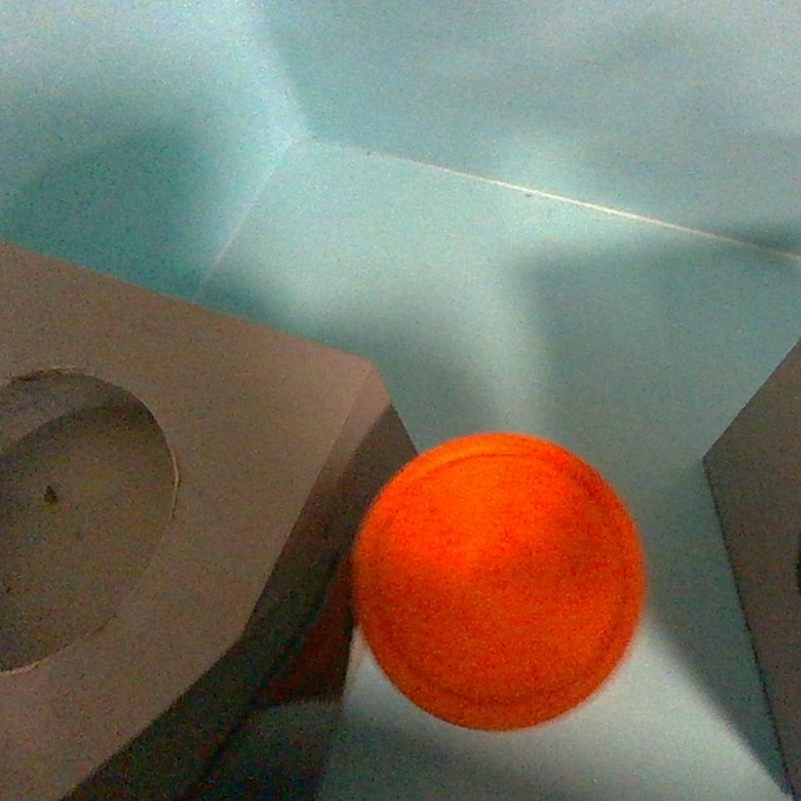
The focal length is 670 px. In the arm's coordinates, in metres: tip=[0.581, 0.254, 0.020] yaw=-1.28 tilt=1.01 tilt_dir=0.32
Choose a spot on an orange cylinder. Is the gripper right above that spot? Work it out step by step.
Orange cylinder: pixel (498, 579)
Going straight down, the gripper lands at: (544, 564)
Error right in the image ≈ -0.007 m
Error up in the image ≈ -0.002 m
Image right, in the arm's axes = (cos(yaw), sin(yaw)) = (cos(-1.28), sin(-1.28)) = (0.287, -0.958)
Image up, in the arm's axes = (-sin(yaw), cos(yaw)) = (0.958, 0.287)
Move = error right · image right + error up · image up = -0.007 · (0.287, -0.958) + (-0.002) · (0.958, 0.287) = (-0.004, 0.006) m
New position = tip + move = (0.581, 0.254) + (-0.004, 0.006) = (0.577, 0.260) m
Distance to move = √((-0.004)² + 0.006²) = 0.007 m
Lined up (within 0.02 m)? 0.007 < 0.02, so yes
